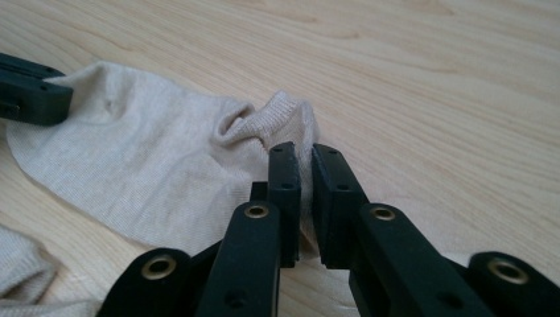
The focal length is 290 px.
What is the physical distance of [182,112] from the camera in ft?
0.497

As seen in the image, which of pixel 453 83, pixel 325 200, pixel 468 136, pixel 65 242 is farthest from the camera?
pixel 453 83

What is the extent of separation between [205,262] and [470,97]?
17.1 centimetres

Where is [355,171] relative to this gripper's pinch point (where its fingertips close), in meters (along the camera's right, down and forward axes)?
(0.028, 0.000, 0.026)

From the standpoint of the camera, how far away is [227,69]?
0.580 feet

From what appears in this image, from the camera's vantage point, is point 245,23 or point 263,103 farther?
point 245,23

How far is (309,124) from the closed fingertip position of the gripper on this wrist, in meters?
0.023

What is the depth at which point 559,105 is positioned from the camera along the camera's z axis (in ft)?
0.524

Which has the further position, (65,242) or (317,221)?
(65,242)

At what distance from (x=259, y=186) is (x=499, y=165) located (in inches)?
4.91

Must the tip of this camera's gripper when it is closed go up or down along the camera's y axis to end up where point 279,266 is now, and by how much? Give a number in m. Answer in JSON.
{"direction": "down", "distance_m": 0.017}

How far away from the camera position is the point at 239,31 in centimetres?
19.7

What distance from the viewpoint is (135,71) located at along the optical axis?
0.528ft

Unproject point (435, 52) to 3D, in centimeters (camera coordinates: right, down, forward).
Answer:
(10.1, -6.9, 18.4)

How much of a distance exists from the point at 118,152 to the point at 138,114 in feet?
0.091

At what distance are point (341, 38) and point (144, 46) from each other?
0.431 feet

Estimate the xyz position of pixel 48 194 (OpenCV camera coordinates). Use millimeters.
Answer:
(-105, 17, 130)

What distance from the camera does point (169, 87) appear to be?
0.162m

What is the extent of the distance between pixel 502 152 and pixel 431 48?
0.083 m

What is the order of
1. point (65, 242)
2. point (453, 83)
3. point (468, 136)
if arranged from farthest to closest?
1. point (453, 83)
2. point (468, 136)
3. point (65, 242)

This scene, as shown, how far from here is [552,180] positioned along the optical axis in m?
0.135

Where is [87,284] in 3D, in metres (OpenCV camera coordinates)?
(-0.075, 0.050, 0.112)

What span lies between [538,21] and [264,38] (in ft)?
0.631

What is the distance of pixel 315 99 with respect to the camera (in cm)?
16.3

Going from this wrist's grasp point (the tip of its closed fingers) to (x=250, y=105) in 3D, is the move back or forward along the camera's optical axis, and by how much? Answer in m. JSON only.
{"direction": "forward", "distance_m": 0.038}

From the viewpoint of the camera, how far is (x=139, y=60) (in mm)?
183

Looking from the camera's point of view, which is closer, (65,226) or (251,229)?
(251,229)
